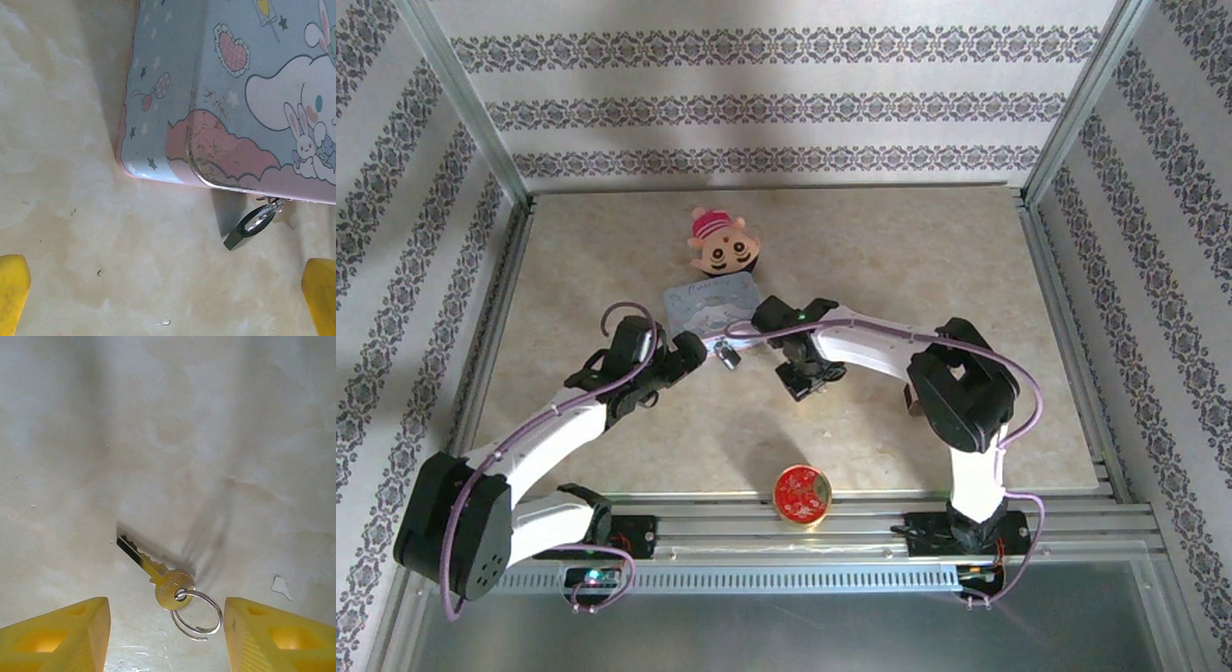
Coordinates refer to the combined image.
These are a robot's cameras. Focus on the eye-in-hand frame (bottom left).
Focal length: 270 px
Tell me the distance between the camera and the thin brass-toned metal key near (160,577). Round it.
0.10 m.
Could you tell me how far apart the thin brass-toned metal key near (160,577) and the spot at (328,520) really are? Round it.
0.07 m.
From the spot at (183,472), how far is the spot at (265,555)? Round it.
0.05 m.
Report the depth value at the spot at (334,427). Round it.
0.09 m.
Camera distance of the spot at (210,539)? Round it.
0.10 m.
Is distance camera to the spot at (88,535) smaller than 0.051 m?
No.
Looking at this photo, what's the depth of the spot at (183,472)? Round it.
0.09 m.
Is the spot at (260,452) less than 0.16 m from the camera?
Yes.
